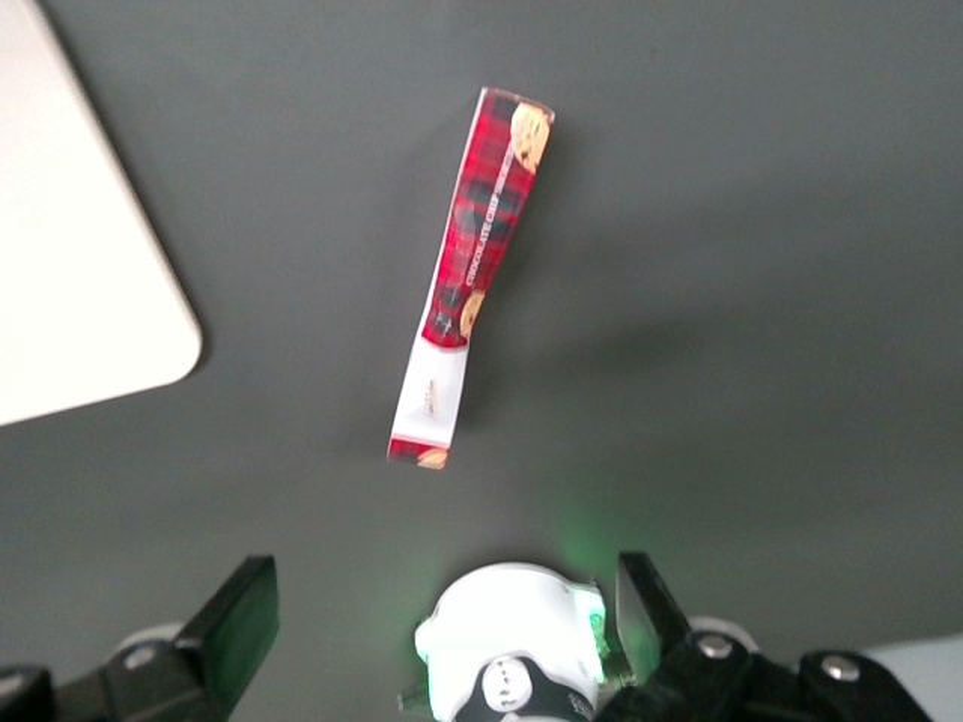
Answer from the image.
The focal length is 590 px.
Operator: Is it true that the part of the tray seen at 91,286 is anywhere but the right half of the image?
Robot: Yes
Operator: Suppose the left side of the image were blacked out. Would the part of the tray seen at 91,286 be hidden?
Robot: Yes
